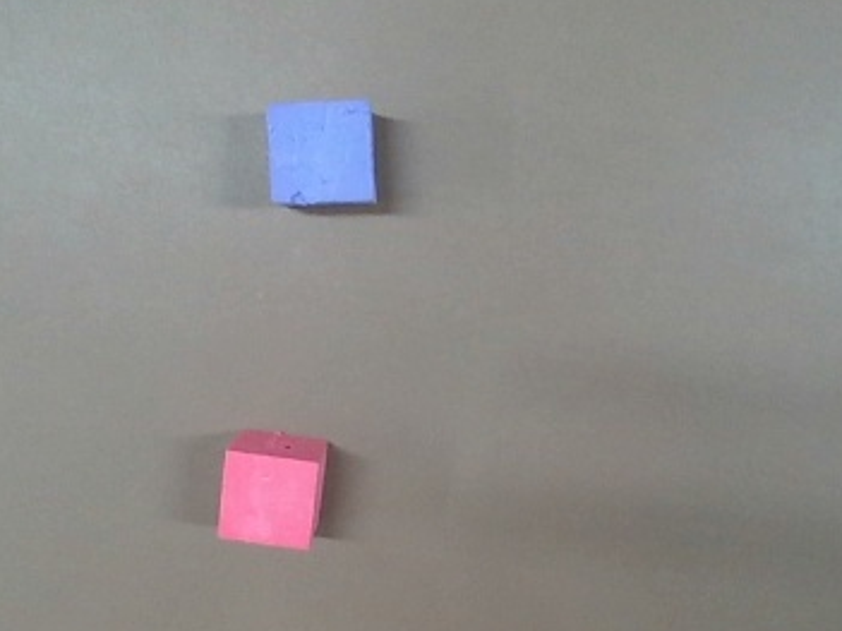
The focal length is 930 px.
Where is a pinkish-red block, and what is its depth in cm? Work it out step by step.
Location: (272, 469)
Endpoints: (263, 544), (279, 432)
Apparent size = sqrt((279 - 263)**2 + (544 - 432)**2) = 113 px
Actual size ~ 7.6 cm
Distance = focal length * actual size / apparent size = 930 * 7.6 / 113 = 62.5 cm
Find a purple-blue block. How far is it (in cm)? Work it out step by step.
Location: (320, 137)
Endpoints: (319, 103), (324, 206)
Apparent size = sqrt((324 - 319)**2 + (206 - 103)**2) = 103 px
Actual size ~ 6.0 cm
Distance = focal length * actual size / apparent size = 930 * 6.0 / 103 = 54.2 cm
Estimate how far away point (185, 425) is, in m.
0.641
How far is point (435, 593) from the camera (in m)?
0.663
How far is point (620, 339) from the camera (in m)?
0.631
